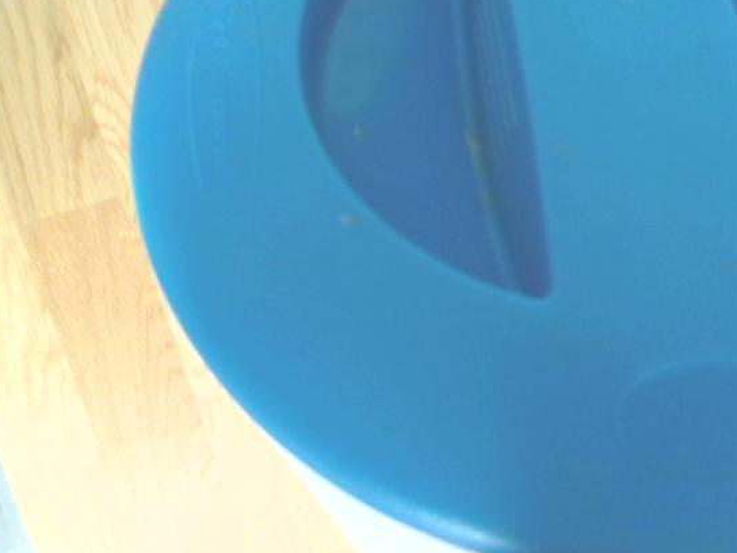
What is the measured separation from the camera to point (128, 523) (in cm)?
43.0

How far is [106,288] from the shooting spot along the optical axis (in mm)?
413

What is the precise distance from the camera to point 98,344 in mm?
417

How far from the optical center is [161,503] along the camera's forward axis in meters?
0.429

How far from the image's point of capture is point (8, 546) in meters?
1.164

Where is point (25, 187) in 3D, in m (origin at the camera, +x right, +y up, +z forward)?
(-0.169, 0.044, 0.405)

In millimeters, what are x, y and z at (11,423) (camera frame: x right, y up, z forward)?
(-183, -75, 423)

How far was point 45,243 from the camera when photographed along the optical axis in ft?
1.342

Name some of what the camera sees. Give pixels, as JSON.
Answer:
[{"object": "blue lid", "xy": [488, 221]}]

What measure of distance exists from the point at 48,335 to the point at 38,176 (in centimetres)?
8.0

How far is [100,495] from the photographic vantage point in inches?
16.85

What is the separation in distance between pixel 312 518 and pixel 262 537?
28 millimetres

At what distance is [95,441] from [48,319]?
67mm

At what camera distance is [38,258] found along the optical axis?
41.0cm

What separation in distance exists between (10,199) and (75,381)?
9.6cm
